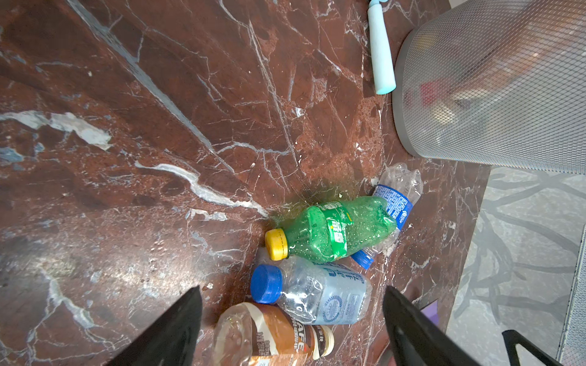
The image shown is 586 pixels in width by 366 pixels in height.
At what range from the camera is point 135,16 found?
0.489ft

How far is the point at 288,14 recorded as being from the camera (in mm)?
215

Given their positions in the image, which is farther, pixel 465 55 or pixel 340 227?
pixel 465 55

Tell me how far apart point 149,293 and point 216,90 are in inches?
6.86

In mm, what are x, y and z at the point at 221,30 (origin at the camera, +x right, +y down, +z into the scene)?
(-62, -125, 182)

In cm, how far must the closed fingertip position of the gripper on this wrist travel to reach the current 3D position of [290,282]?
11.8

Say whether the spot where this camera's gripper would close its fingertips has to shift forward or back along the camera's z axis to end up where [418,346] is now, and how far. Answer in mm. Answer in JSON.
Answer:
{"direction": "back", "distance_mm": 26}

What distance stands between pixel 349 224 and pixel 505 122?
21.7 cm

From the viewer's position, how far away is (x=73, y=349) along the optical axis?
15.2 centimetres

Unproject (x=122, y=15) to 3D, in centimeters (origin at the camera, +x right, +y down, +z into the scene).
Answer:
(-12.0, -11.0, 14.5)

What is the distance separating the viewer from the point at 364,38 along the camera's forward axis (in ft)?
0.92

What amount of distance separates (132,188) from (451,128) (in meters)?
0.38

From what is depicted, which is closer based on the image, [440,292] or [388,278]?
[388,278]

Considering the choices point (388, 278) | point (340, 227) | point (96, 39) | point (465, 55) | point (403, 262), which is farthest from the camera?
point (403, 262)

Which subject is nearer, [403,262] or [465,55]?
[465,55]

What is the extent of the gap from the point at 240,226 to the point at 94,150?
127 mm

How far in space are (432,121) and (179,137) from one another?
0.33m

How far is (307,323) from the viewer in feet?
0.68

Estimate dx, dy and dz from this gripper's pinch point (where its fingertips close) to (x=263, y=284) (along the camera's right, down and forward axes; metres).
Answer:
(-0.026, 0.038, 0.099)

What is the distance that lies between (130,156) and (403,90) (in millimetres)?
350

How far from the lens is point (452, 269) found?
0.58 metres

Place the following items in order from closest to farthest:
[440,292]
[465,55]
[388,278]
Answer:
[465,55], [388,278], [440,292]

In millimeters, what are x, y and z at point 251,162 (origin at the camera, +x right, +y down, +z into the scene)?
(-42, -19, 211)

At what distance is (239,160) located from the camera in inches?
8.05

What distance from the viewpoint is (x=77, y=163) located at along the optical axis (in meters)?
0.14

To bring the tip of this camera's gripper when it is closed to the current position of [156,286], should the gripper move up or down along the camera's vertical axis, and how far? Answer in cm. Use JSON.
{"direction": "down", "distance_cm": 3.3}

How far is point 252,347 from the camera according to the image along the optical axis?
164 millimetres
